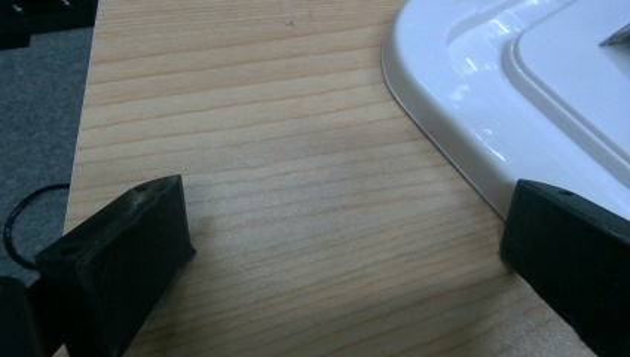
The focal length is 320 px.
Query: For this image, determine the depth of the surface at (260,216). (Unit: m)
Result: approx. 0.104 m
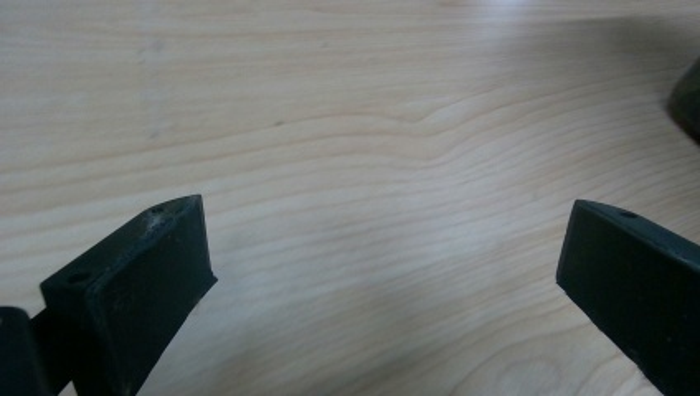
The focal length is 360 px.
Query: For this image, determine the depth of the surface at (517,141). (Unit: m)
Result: approx. 0.184 m
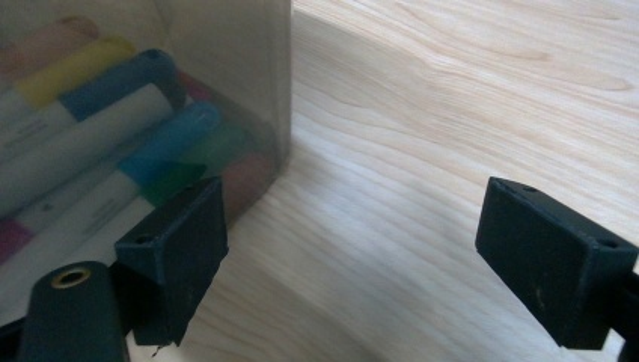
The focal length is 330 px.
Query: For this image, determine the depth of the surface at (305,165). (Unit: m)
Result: approx. 0.151 m
